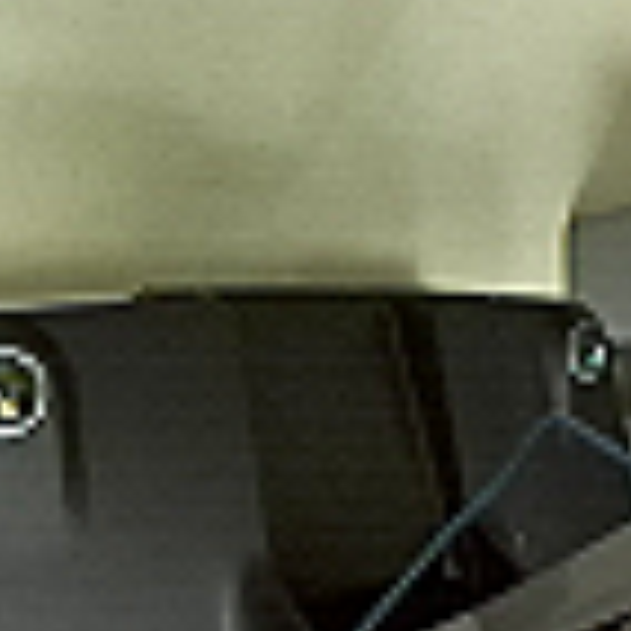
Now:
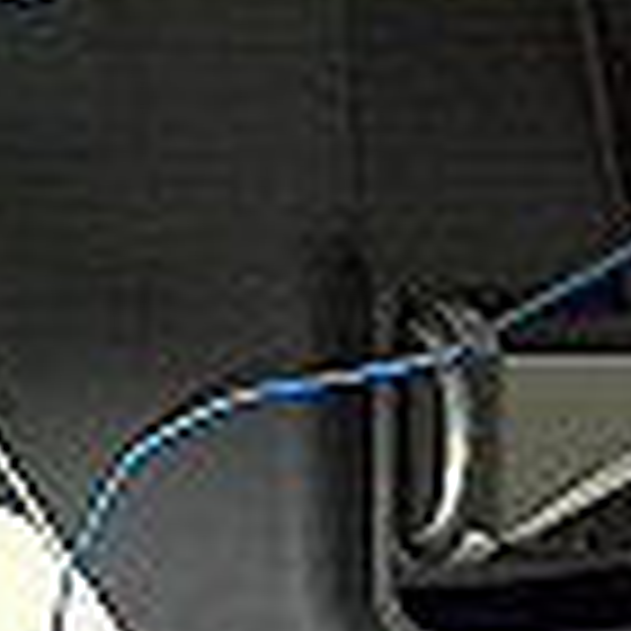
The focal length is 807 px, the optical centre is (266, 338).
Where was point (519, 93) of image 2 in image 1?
[362, 421]
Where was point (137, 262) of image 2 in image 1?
out of view
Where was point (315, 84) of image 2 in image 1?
[231, 466]
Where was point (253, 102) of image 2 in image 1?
[188, 490]
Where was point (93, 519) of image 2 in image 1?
out of view
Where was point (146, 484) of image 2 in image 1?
out of view
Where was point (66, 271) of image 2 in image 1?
out of view
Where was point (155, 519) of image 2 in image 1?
out of view
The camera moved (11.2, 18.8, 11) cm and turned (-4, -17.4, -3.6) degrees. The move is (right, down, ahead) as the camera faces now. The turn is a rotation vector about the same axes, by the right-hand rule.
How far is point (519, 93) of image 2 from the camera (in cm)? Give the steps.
In image 1: (362, 421)
Lens distortion: small
Corrected for the turn = (362, 421) rotated by (4, 17.4, 3.6) degrees = (623, 383)
Shift in y = 383 - 93 = 290 px
Pixels from centre = 383 - 338 = 45 px
Depth = (focal length * move down - pixels from centre * move ahead) / shift = (807 * 18.8 - 45 * 11) / 290 = (15171.6 - 495) / 290 = 14676.6 / 290 = 50.6 cm
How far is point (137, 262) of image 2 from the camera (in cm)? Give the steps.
In image 1: out of view, so can't triangulate
Estimated depth: about 39.6 cm
